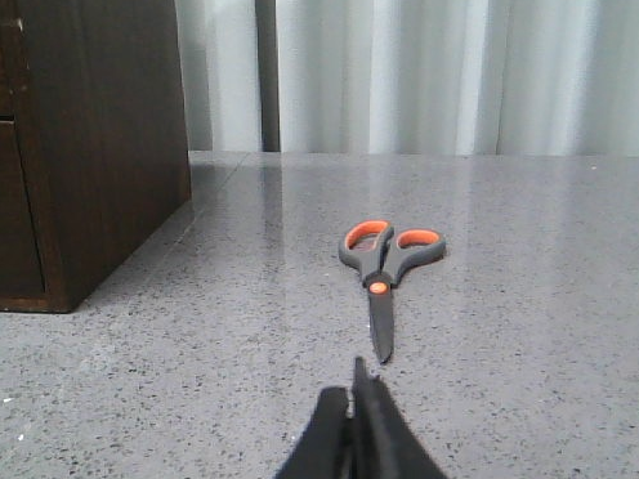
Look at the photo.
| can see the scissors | Yes |
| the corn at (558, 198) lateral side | No corn in this image |
